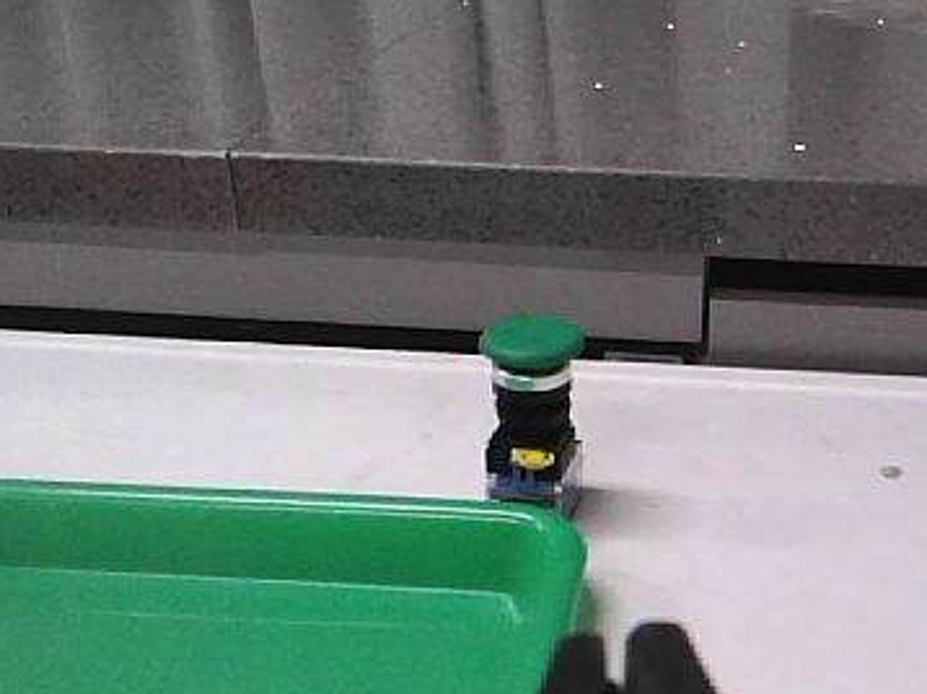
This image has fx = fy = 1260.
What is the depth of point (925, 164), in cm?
57.9
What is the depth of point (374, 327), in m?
0.632
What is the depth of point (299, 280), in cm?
62.4
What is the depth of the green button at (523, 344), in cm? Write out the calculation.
Real span ≈ 3.6 cm
Edge pixels: (482, 344), (583, 344)
Span in the image = 583 - 482 = 101 px
Distance from the camera = focal length × real span / span in the image = 1260 × 3.6 / 101 = 44.9 cm
